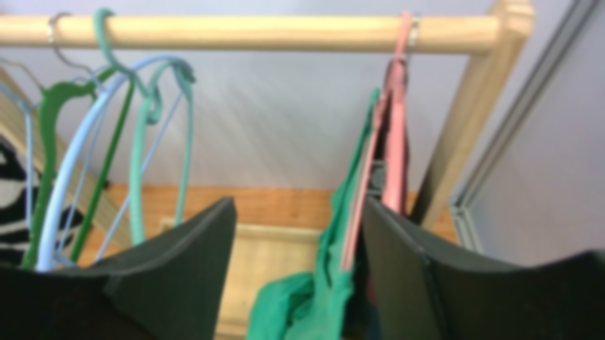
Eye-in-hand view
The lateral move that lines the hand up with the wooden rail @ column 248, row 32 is 4.1 centimetres left.
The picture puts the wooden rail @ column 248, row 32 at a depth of 25.3 centimetres.
